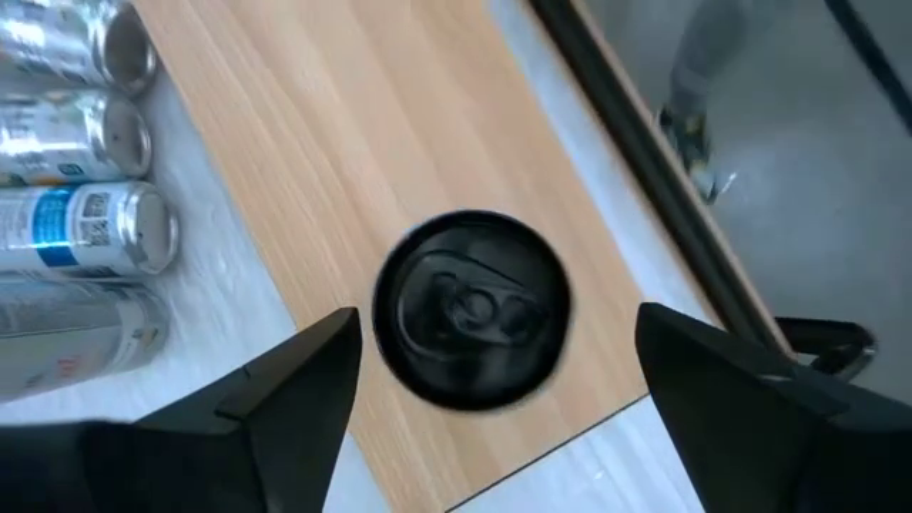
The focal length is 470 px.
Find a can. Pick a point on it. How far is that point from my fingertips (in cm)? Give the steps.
Where the fingertips would meet: at (499, 334), depth ≈ 10.9 cm
Can: at (83, 329), depth ≈ 22.8 cm
Forward = object depth - fingertip depth = 22.8 - 10.9 = 11.9 cm
Right of the fingertips ≈ -19.5 cm
Down from the fingertips ≈ 1.9 cm
Distance = √(forward² + right² + down²) = √(11.9² + (-19.5)² + 1.9²) = 22.9 cm
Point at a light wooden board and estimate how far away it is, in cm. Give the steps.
Pixel: (365, 113)
Opposite edges: (268, 266), (547, 122)
Span in pixels = √((547 - 268)² + (266 - 122)²) = 314 px
True span ≈ 19.2 cm
Distance = focal length × true span / span in pixels = 470 × 19.2 / 314 = 28.7 cm
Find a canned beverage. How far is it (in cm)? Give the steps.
Pixel: (93, 230)
Opposite edges: (89, 184), (89, 278)
Span in pixels = 278 - 184 = 94 px
True span ≈ 5.4 cm
Distance = focal length × true span / span in pixels = 470 × 5.4 / 94 = 27.0 cm
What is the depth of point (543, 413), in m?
0.277
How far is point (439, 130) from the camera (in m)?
0.287
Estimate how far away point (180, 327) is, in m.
0.308
